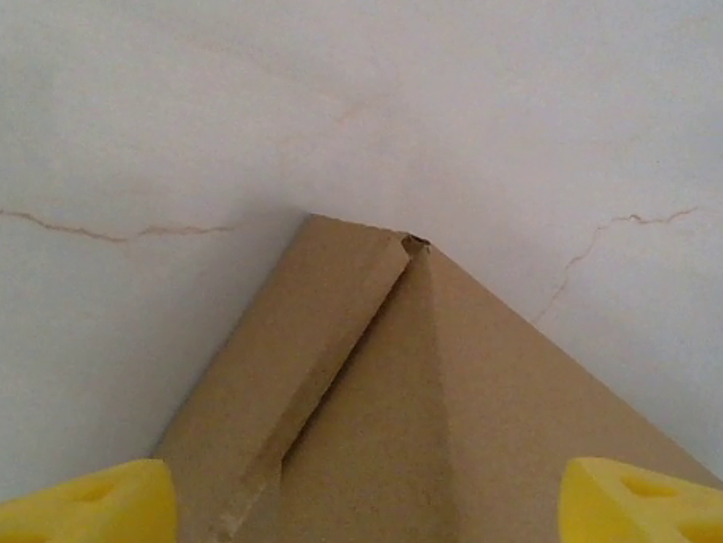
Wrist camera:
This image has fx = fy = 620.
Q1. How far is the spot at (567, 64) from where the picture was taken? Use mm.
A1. 238 mm

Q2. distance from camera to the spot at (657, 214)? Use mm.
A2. 287 mm

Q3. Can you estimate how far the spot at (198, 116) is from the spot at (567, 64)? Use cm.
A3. 14.5 cm

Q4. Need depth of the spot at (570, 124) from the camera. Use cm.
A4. 24.6 cm

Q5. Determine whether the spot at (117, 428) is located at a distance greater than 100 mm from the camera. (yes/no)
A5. yes

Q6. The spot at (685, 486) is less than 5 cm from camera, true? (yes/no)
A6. no

